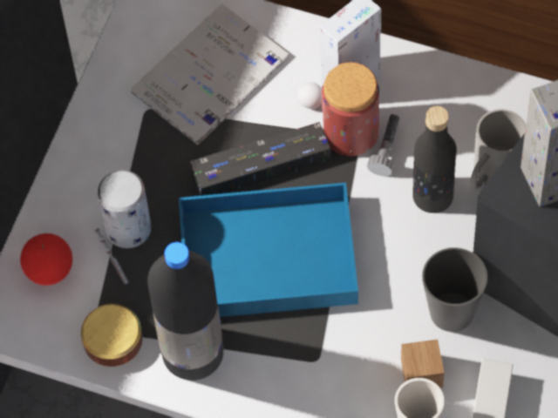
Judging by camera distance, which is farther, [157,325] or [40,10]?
[40,10]

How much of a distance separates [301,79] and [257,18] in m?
0.13

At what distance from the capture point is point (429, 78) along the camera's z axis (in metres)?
3.45

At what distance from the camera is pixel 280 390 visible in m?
3.22

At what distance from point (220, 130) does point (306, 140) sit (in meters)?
0.14

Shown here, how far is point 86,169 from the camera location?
339.7 cm

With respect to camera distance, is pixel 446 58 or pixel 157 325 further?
pixel 446 58

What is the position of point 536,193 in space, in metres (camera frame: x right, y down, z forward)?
(0.340, -0.020, 3.047)

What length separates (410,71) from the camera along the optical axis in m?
3.46

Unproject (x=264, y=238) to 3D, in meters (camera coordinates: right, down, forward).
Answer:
(-0.021, 0.042, 3.329)

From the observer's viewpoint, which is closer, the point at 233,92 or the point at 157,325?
the point at 157,325

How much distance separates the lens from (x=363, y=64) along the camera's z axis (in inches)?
133.21

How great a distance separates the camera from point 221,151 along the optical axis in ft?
11.02

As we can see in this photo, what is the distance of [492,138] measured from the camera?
11.040ft

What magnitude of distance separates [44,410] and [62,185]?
0.80 metres

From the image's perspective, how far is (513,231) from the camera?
3.07 m

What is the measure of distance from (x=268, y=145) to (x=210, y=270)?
36.9cm
